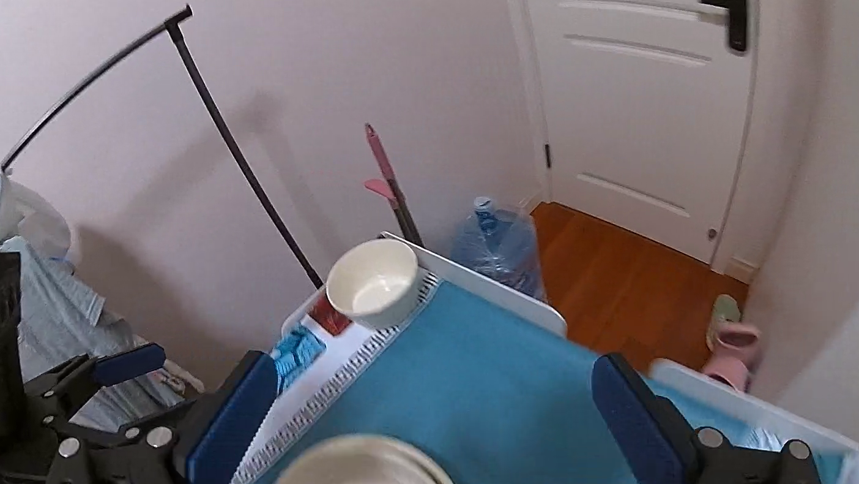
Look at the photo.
Query: With x growing to the right, is centre_x minus the dark rack pole at (171,26)'s x less than zero?
Result: no
Query: A crop window starts centred on the image; to bring it closer to the dark rack pole at (171,26), should it slide right or left?
Result: left
